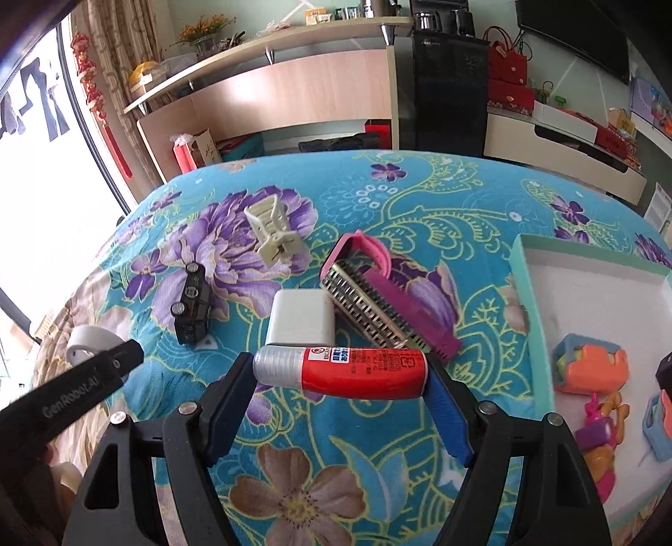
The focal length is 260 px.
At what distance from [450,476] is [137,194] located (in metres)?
1.635

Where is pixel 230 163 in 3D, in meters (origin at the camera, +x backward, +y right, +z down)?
(-0.390, -0.185, -0.222)

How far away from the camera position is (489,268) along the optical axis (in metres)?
0.183

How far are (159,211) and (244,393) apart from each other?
38.4 cm

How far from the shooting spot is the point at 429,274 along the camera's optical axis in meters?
0.189

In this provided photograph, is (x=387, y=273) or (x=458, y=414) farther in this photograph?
(x=387, y=273)

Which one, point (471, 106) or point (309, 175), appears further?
point (471, 106)

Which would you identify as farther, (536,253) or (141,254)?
(141,254)

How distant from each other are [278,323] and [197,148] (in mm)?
1312

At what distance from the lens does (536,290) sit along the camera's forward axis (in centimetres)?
15.8

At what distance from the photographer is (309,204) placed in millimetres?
264

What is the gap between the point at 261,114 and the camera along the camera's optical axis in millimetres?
1162

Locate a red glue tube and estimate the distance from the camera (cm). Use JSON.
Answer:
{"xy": [349, 372], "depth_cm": 10.0}

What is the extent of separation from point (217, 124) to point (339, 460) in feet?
5.626

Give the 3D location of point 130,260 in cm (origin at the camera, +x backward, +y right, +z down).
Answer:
(-24.6, -25.6, -3.6)

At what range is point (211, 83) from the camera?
3.602 feet

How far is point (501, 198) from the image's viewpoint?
0.754 feet

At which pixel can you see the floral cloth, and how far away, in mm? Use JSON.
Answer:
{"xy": [294, 483], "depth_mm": 110}

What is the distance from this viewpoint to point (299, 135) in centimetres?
139.2
